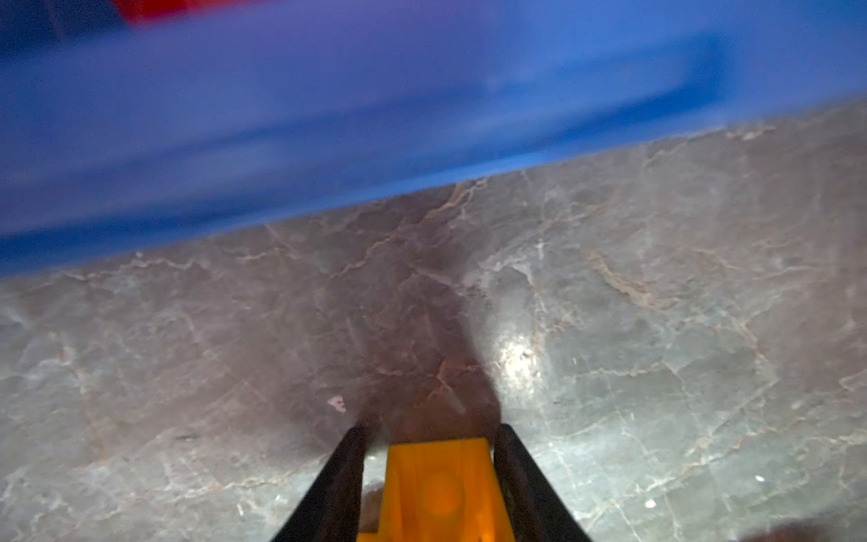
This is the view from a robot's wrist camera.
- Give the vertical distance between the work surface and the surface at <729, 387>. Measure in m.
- Its height is 0.000 m.
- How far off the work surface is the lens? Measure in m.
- The camera is at 0.083 m.
